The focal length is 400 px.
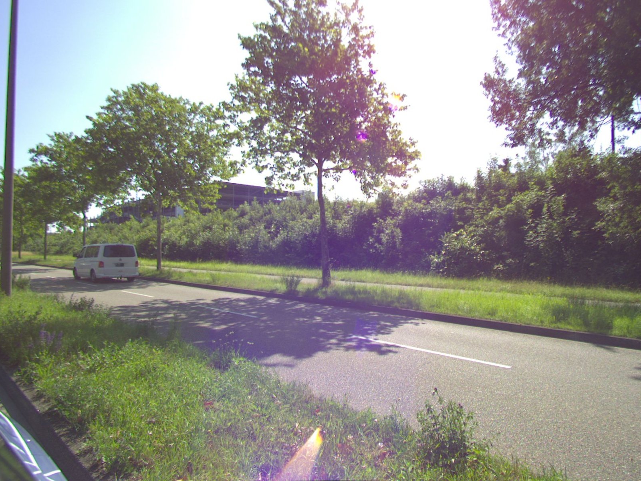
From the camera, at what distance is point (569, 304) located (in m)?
9.47

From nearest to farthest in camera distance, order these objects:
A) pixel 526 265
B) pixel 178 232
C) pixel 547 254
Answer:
pixel 547 254
pixel 526 265
pixel 178 232

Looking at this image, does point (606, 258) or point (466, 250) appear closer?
point (606, 258)

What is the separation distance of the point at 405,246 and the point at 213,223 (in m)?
29.4

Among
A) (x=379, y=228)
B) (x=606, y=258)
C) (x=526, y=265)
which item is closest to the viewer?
(x=606, y=258)

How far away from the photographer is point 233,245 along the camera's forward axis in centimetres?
4055

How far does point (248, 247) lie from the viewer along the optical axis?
36.8 metres

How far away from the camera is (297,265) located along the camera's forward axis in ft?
103

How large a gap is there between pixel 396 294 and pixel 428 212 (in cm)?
1575

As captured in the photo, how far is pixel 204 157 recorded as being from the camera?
27325 millimetres

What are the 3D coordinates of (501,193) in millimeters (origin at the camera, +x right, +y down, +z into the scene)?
(11822, -2996, 25580)

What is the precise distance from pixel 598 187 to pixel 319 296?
18.4m

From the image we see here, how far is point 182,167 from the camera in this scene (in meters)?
23.8

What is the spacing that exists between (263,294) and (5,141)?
27.2 ft

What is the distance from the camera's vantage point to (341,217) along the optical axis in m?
33.5

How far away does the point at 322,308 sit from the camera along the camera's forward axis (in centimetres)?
1165

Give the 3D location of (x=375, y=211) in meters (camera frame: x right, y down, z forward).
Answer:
(4.23, -2.20, 30.70)

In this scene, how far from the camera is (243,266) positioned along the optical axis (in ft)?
113

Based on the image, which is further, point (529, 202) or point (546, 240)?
point (529, 202)

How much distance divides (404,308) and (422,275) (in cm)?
1313

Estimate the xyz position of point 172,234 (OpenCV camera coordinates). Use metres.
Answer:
(-18.60, -0.71, 51.10)

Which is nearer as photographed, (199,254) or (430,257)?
(430,257)

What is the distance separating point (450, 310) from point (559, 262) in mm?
12202
